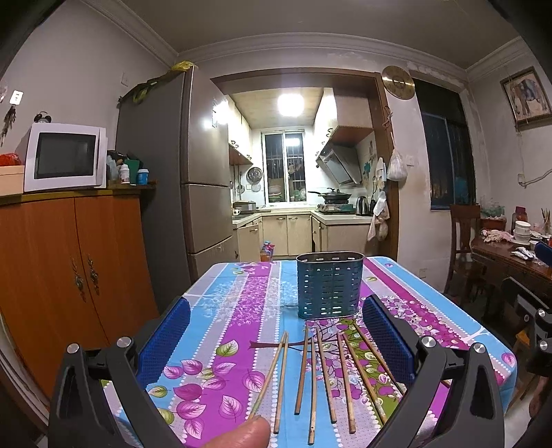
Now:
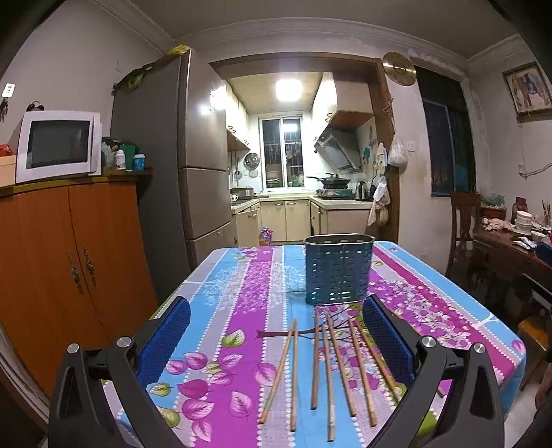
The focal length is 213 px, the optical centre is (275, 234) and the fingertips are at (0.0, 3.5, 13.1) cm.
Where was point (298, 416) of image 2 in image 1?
[281, 420]
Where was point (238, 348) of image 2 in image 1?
[231, 357]
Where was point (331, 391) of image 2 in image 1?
[314, 399]
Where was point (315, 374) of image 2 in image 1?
[300, 383]
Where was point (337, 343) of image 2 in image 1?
[324, 355]
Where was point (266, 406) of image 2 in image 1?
[253, 409]
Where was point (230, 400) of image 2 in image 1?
[221, 403]
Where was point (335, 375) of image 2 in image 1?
[320, 385]
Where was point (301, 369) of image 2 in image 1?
[288, 378]
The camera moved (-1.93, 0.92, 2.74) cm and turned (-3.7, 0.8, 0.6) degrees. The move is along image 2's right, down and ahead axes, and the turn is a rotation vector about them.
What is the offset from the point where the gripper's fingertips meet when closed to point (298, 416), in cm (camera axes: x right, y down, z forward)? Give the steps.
Same point in image 1: (281, 420)
Lens distortion: too large to triangulate
Depth by eye ≈ 18.6 cm
Right of the camera ≈ 2.8 cm
Down from the camera ≈ 22.1 cm
From the fingertips = (right, down, depth) − fingertips = (2.8, 22.1, 18.6) − (0.0, 3.5, 13.1) = (2.8, 18.6, 5.5) cm
Between the fingers? no
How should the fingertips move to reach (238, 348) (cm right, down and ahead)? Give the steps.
Same point in image 1: (231, 357)
Lens distortion: too large to triangulate
Depth by eye ≈ 32.1 cm
Right of the camera ≈ -6.2 cm
Down from the camera ≈ 19.3 cm
From the fingertips = (right, down, depth) − fingertips = (-6.2, 19.3, 32.1) − (0.0, 3.5, 13.1) = (-6.2, 15.8, 19.0) cm
Between the fingers? no
